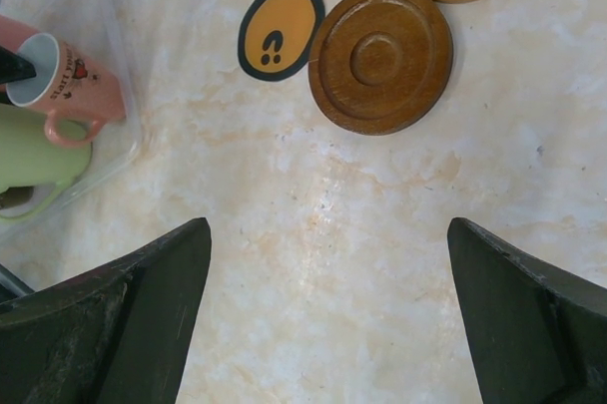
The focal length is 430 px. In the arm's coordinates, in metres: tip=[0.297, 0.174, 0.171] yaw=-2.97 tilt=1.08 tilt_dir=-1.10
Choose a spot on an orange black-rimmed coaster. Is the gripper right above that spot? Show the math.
Orange black-rimmed coaster: pixel (286, 14)
Spot straight below the gripper: (445, 227)
Offset right in the image: about -0.126 m
Offset up in the image: about 0.176 m
Image right, in the arm's axes = (cos(yaw), sin(yaw)) = (cos(-2.97), sin(-2.97)) = (-0.985, -0.171)
Image up, in the arm's axes = (-sin(yaw), cos(yaw)) = (0.171, -0.985)
Move = offset right * image right + offset up * image up = -0.126 * (-0.985, -0.171) + 0.176 * (0.171, -0.985) = (0.154, -0.152) m
Target = tip + move = (0.297, 0.174) + (0.154, -0.152) = (0.451, 0.022) m
Distance to move = sqrt(0.154^2 + (-0.152)^2) = 0.216 m
Lined up (within 0.02 m)? 0.216 >= 0.02, so no
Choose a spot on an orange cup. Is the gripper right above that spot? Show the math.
Orange cup: pixel (71, 92)
Spot straight below the gripper: (445, 227)
Offset right in the image: about -0.316 m
Offset up in the image: about 0.119 m
Image right, in the arm's axes = (cos(yaw), sin(yaw)) = (cos(-2.97), sin(-2.97)) = (-0.985, -0.171)
Image up, in the arm's axes = (-sin(yaw), cos(yaw)) = (0.171, -0.985)
Move = offset right * image right + offset up * image up = -0.316 * (-0.985, -0.171) + 0.119 * (0.171, -0.985) = (0.332, -0.063) m
Target = tip + move = (0.297, 0.174) + (0.332, -0.063) = (0.629, 0.111) m
Distance to move = sqrt(0.332^2 + (-0.063)^2) = 0.338 m
Lined up (within 0.02 m)? 0.338 >= 0.02, so no
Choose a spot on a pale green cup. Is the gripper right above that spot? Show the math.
Pale green cup: pixel (3, 157)
Spot straight below the gripper: (445, 227)
Offset right in the image: about -0.377 m
Offset up in the image: about 0.060 m
Image right, in the arm's axes = (cos(yaw), sin(yaw)) = (cos(-2.97), sin(-2.97)) = (-0.985, -0.171)
Image up, in the arm's axes = (-sin(yaw), cos(yaw)) = (0.171, -0.985)
Move = offset right * image right + offset up * image up = -0.377 * (-0.985, -0.171) + 0.060 * (0.171, -0.985) = (0.382, 0.005) m
Target = tip + move = (0.297, 0.174) + (0.382, 0.005) = (0.679, 0.179) m
Distance to move = sqrt(0.382^2 + 0.005^2) = 0.382 m
Lined up (within 0.02 m)? 0.382 >= 0.02, so no
